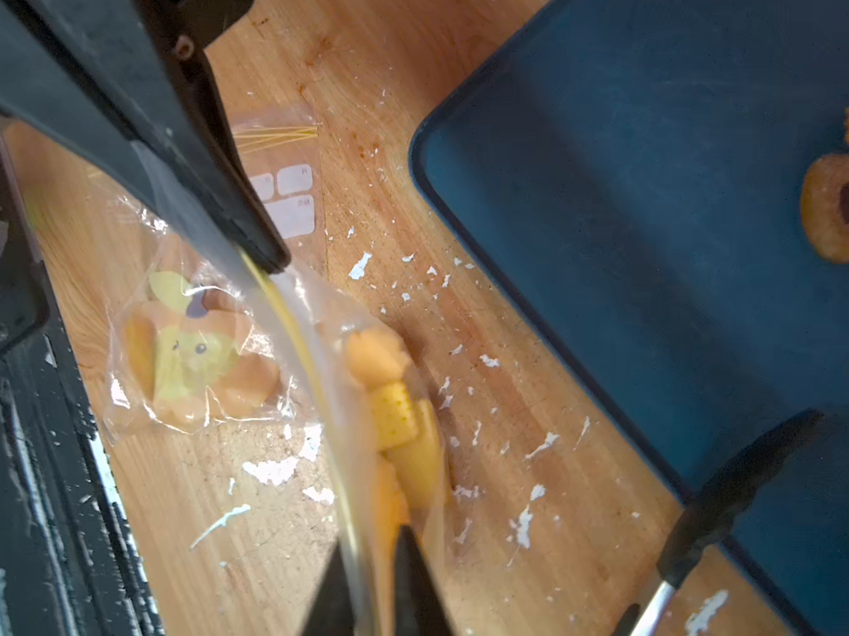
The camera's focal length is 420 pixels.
From the wrist camera view, how far is the blue tray seen at <610, 163> from the fingertips? No need to be exact. Tell me briefly.
249mm in a straight line.
